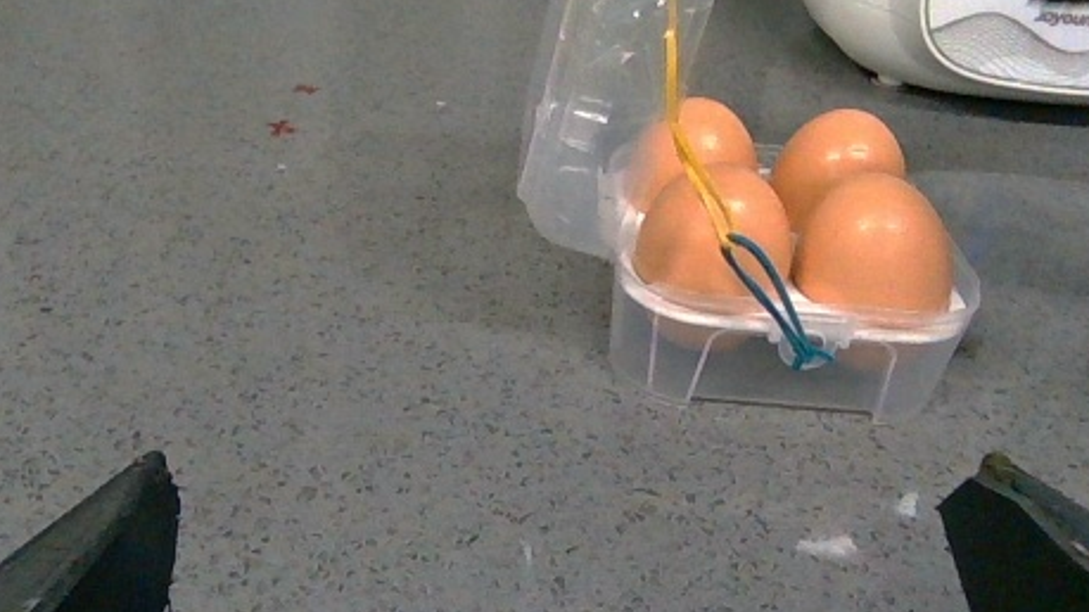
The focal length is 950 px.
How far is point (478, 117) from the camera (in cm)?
43.9
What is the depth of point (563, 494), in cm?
23.6
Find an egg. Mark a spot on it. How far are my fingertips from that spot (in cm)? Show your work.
Where the fingertips would meet: at (560, 488), depth ≈ 10.2 cm
Egg: at (871, 250), depth ≈ 24.8 cm
Ahead = object depth - fingertip depth = 24.8 - 10.2 = 14.6 cm
Right of the fingertips ≈ 9.5 cm
Down from the fingertips ≈ -3.2 cm
Straight-line distance = √(ahead² + right² + down²) = √(14.6² + 9.5² + (-3.2)²) = 17.7 cm
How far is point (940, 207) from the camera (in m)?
0.39
